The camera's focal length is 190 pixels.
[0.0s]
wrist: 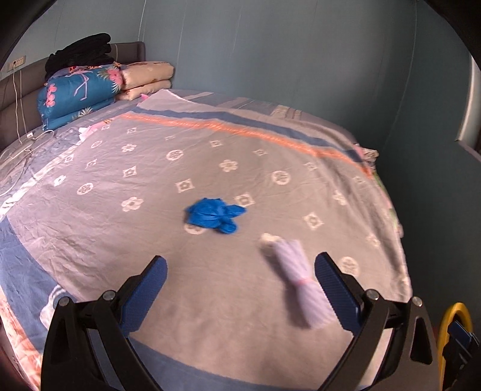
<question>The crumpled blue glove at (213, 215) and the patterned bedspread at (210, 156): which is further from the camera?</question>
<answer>The patterned bedspread</answer>
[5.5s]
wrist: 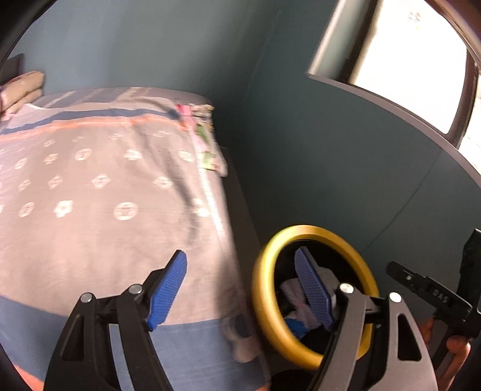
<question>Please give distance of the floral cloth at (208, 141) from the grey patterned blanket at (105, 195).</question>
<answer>0.406 m</answer>
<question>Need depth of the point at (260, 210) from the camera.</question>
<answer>1.022 m</answer>
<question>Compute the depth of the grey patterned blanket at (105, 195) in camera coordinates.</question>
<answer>0.319 m</answer>
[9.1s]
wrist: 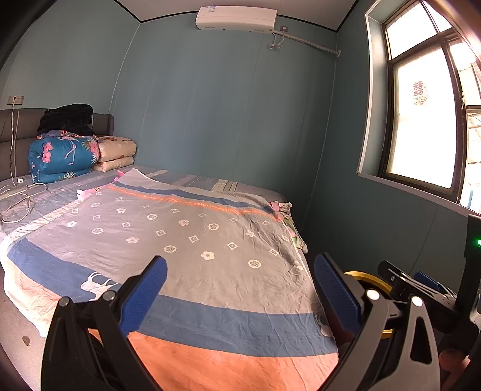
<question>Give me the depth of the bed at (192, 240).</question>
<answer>0.665 m</answer>
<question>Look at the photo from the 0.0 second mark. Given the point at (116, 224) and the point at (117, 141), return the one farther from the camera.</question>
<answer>The point at (117, 141)</answer>
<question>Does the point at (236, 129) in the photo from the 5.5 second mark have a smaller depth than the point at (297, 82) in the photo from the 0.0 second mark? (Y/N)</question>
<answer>N</answer>
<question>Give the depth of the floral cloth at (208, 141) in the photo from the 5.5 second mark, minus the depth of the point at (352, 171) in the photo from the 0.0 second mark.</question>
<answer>0.138 m</answer>
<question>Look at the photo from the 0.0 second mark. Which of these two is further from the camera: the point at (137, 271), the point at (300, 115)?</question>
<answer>The point at (300, 115)</answer>
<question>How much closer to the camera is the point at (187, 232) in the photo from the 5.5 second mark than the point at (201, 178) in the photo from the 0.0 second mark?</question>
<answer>0.084 m</answer>
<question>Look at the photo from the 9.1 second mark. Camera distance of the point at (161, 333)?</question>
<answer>0.273 m</answer>
